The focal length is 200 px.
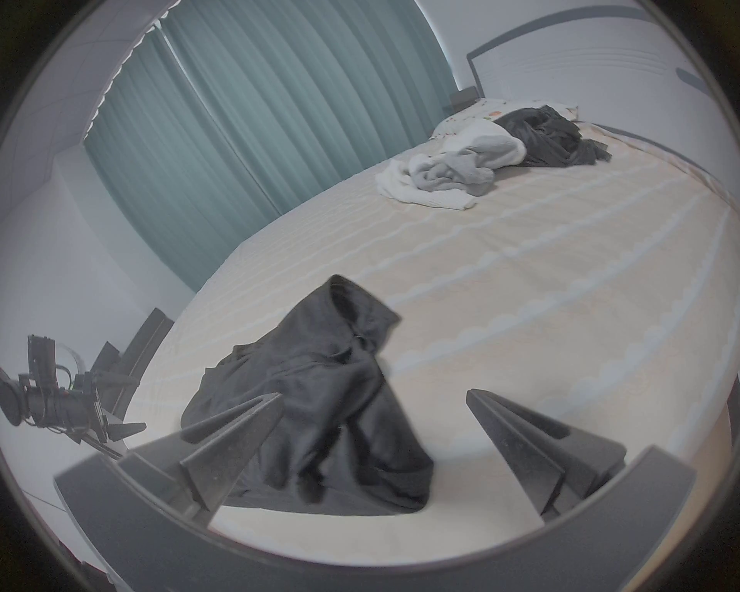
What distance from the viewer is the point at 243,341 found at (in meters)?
0.318

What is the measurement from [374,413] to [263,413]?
91 millimetres

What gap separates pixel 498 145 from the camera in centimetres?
26.1

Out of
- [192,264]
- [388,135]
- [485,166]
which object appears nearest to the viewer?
[485,166]

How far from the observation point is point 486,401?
0.248 ft

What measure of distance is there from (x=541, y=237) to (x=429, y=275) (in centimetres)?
14.4

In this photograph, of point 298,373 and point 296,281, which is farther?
point 296,281

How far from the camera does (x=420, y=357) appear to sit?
16.5 centimetres

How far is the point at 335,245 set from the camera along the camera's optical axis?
1.350 ft

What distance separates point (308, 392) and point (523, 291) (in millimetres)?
203

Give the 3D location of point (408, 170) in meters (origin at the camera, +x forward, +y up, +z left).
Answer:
(0.402, 0.285, -0.089)

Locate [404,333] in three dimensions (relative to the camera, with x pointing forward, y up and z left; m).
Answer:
(0.189, -0.035, -0.034)

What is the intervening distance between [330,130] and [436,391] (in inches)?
65.48

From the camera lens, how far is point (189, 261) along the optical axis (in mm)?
1742

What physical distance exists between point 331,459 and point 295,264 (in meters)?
0.409

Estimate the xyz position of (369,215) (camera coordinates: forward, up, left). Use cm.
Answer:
(44.9, 18.9, 0.0)

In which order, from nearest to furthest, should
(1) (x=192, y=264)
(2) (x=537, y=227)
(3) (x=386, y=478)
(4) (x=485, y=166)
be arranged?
(3) (x=386, y=478)
(2) (x=537, y=227)
(4) (x=485, y=166)
(1) (x=192, y=264)

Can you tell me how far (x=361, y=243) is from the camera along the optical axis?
360 millimetres

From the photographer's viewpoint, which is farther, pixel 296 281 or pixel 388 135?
pixel 388 135

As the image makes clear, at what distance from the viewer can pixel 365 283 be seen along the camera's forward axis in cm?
27.2

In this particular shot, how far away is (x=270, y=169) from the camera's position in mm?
1307

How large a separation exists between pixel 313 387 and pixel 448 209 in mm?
329

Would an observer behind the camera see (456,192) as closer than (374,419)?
No
